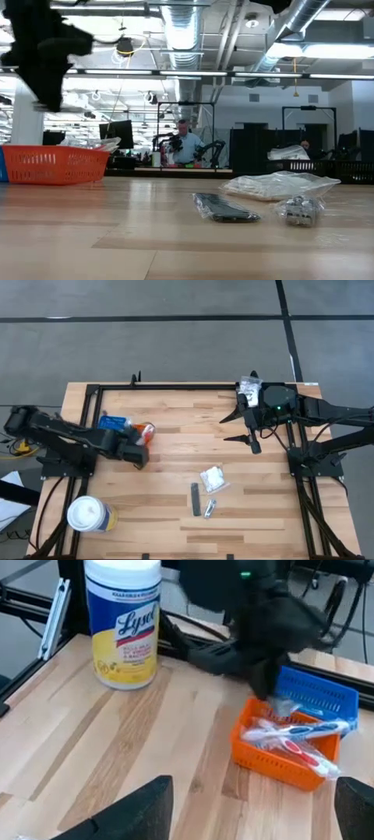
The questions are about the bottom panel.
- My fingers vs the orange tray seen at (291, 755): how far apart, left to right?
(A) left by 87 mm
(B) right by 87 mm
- (B) right by 87 mm
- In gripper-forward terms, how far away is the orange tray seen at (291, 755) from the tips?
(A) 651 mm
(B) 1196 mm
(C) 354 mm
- (C) 354 mm
